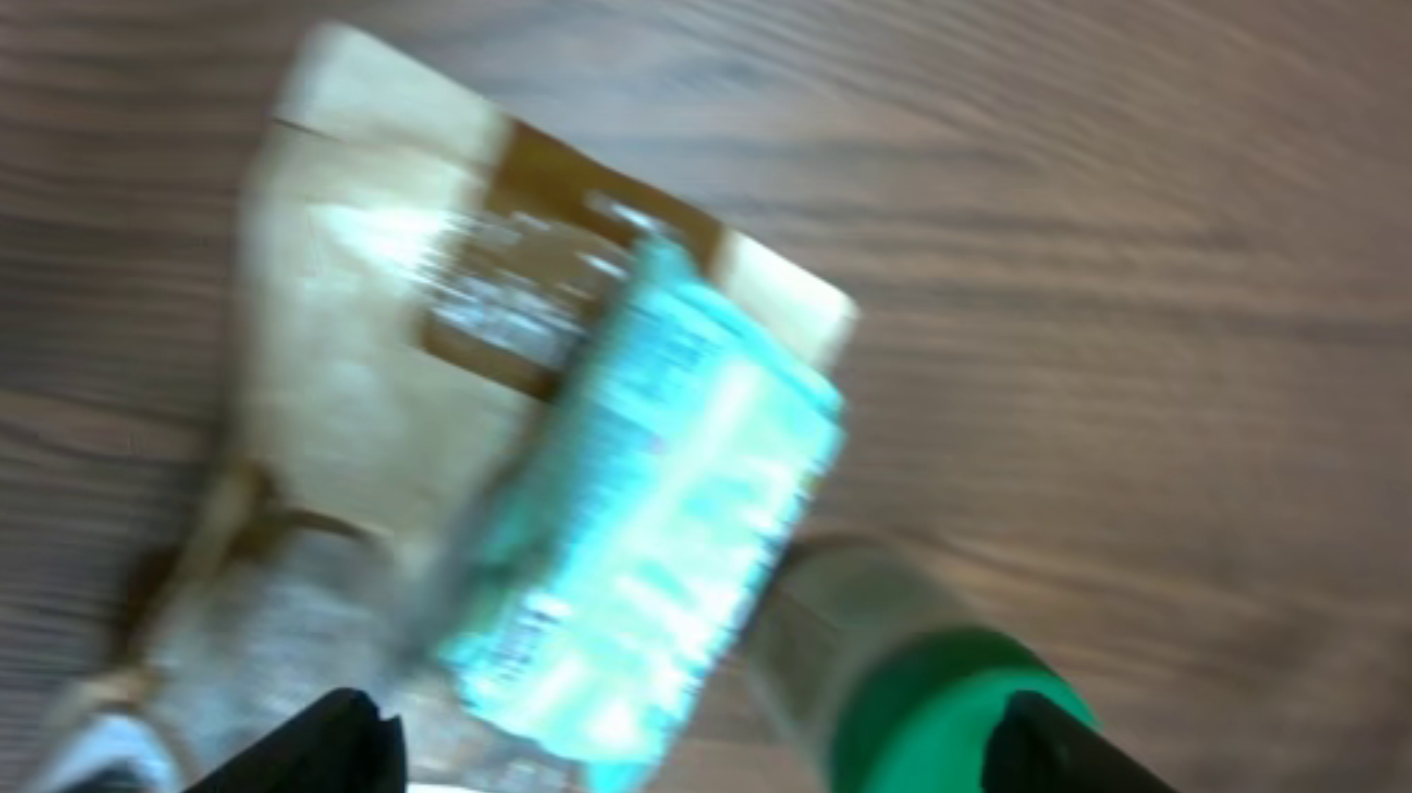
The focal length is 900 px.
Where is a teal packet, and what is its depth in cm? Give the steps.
Pixel: (664, 486)
Endpoints: (524, 735), (755, 321)
Apparent size = sqrt((755 - 524)**2 + (735 - 321)**2) = 474 px
Physical size ~ 11.7 cm
Distance from the camera = focal length * physical size / apparent size = 900 * 11.7 / 474 = 22.2 cm
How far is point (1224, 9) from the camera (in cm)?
27.1
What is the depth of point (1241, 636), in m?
0.349
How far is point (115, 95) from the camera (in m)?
0.200
